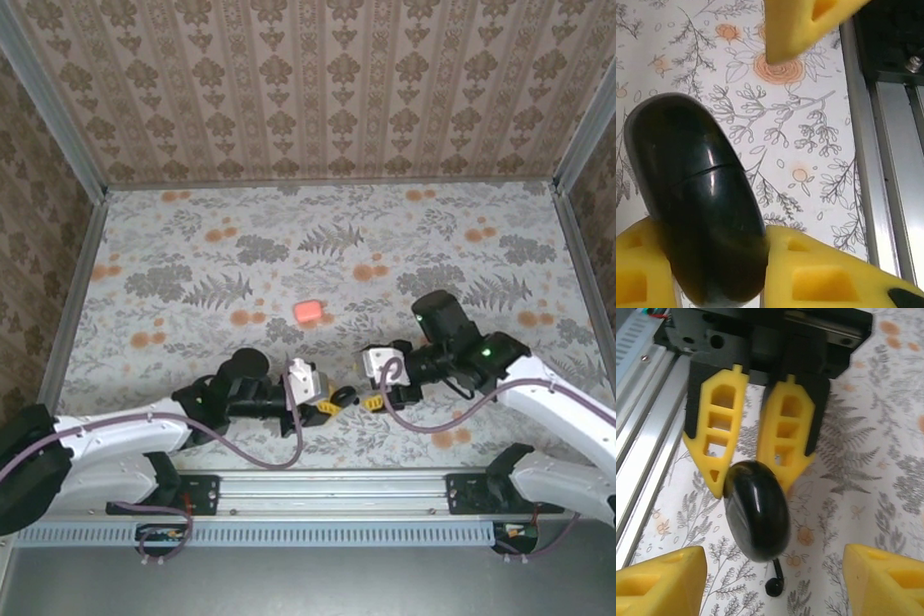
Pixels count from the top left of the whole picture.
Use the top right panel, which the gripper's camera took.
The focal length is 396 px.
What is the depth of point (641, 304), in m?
0.061
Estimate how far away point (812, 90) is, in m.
0.291
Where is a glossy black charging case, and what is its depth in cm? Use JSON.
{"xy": [694, 205], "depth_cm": 6.7}
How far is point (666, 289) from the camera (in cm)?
6.4
